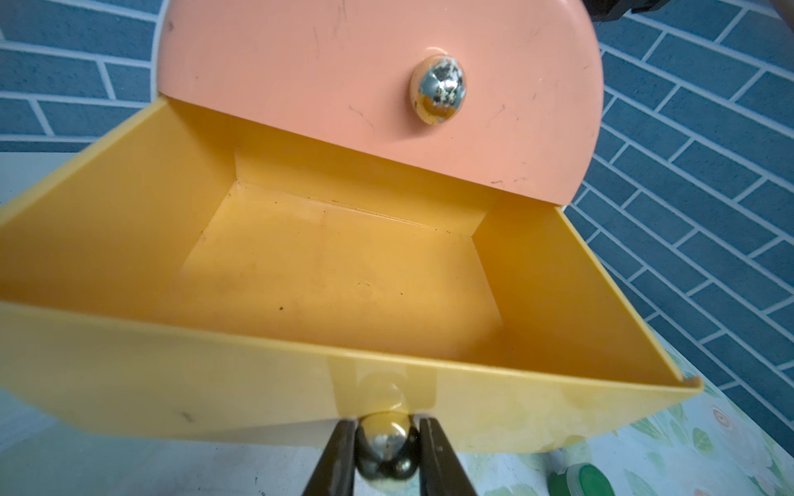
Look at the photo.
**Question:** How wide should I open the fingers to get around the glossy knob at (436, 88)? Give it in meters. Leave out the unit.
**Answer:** 0.022

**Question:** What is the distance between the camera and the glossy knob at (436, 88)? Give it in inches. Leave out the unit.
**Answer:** 4.2

